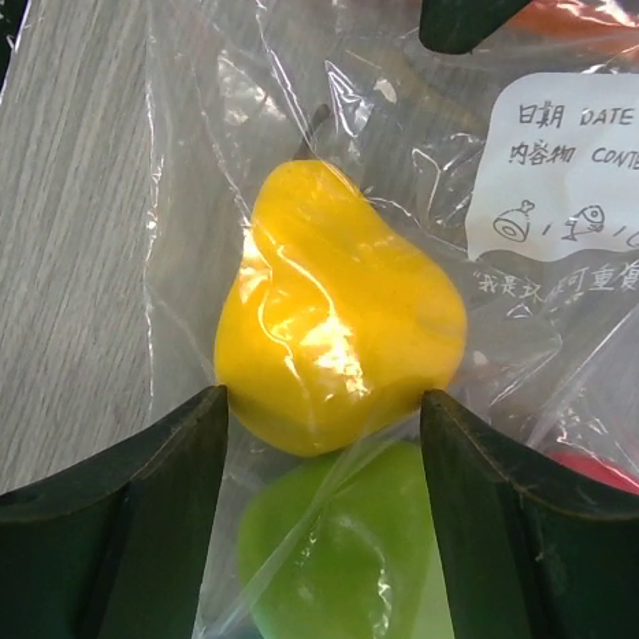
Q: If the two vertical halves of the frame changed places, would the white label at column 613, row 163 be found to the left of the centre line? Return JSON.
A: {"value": "yes"}
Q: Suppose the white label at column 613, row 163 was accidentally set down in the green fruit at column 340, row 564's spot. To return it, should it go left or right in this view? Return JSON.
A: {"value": "right"}
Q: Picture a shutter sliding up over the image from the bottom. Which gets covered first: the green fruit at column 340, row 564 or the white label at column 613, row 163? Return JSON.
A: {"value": "the green fruit"}
